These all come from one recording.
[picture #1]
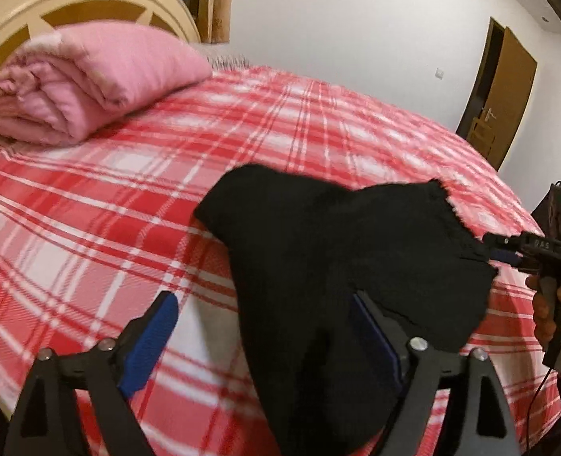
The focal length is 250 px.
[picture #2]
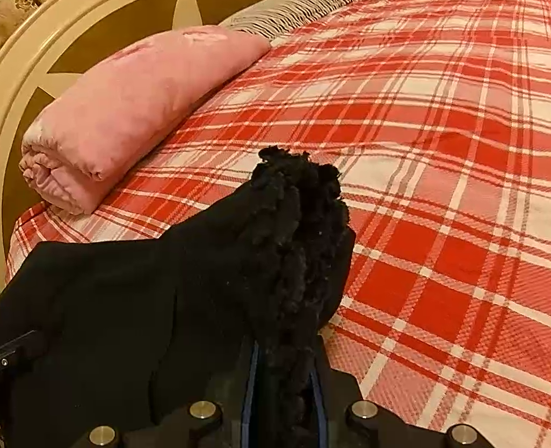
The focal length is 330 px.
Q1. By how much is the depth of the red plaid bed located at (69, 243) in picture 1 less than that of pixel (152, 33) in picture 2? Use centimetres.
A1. 79.4 centimetres.

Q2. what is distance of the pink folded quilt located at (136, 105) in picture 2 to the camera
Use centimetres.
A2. 52.4 centimetres.

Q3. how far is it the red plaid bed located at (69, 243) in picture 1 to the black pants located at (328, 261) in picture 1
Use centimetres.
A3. 22.1 centimetres.

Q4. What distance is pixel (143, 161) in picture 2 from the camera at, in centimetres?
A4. 59.1 centimetres.

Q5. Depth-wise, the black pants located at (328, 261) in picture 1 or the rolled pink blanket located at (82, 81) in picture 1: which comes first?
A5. The black pants.

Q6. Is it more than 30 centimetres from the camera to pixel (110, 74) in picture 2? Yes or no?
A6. Yes.

